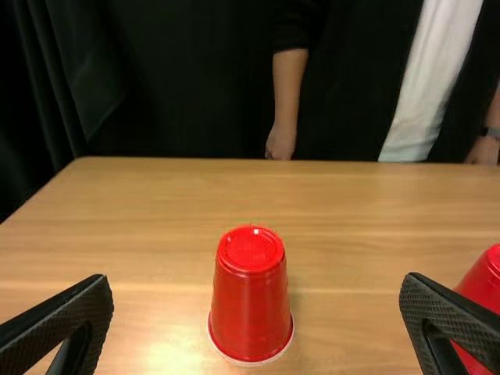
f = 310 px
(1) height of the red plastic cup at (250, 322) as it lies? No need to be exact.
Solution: 11 cm
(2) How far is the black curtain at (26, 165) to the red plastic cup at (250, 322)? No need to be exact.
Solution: 74 cm
